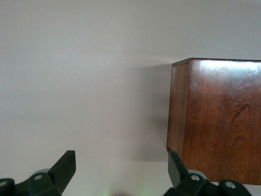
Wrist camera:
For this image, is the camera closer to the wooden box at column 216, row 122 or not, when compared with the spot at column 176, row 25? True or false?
true
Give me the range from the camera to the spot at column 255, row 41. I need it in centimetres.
about 58.8 centimetres
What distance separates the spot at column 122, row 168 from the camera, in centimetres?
about 68.0 centimetres
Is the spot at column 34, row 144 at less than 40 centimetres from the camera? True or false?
false
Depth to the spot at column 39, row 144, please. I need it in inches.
about 26.5 inches
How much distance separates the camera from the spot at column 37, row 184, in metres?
about 0.097 metres
